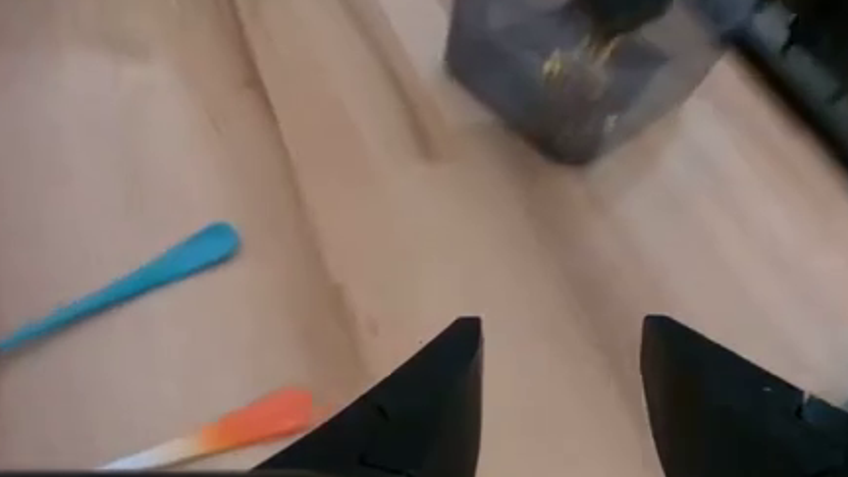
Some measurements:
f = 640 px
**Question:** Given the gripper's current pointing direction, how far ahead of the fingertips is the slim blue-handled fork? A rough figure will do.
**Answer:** About 16 centimeters.

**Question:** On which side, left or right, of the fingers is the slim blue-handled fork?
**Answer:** Left.

